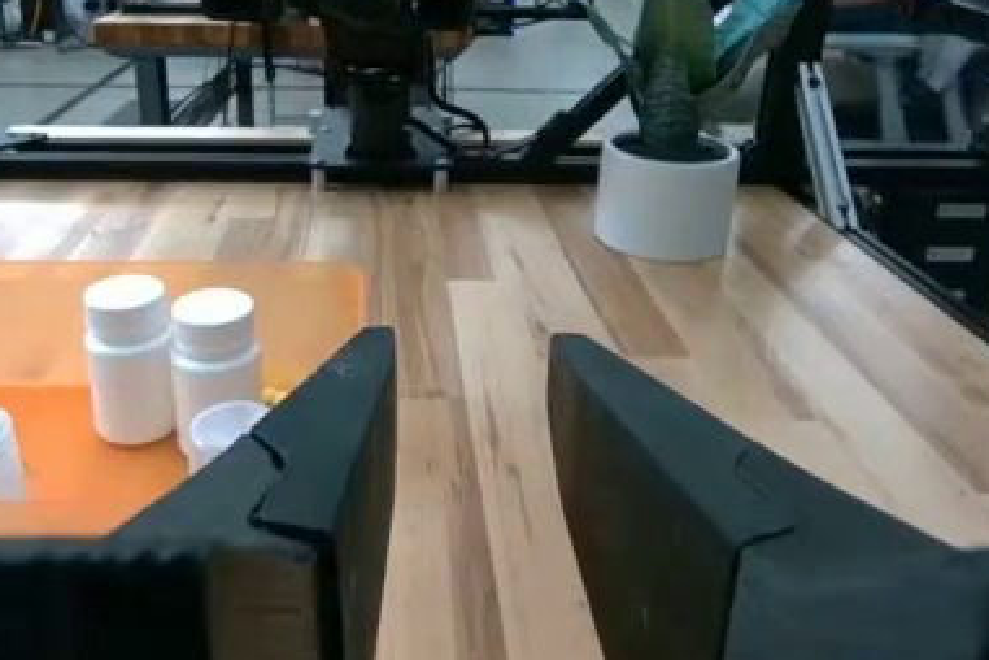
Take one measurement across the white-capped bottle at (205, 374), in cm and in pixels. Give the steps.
Real size ≈ 3.7 cm
Opposite edges: (175, 374), (260, 374)
Size in pixels = 260 - 175 = 85 px
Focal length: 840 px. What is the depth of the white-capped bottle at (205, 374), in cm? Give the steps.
Depth = focal length * real size / size in pixels = 840 * 3.7 / 85 = 36.6 cm
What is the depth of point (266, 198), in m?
0.717
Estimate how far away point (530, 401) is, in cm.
43.9
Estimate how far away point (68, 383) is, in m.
0.445
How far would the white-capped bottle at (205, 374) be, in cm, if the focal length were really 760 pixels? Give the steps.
Depth = focal length * real size / size in pixels = 760 * 3.7 / 85 = 33.1 cm
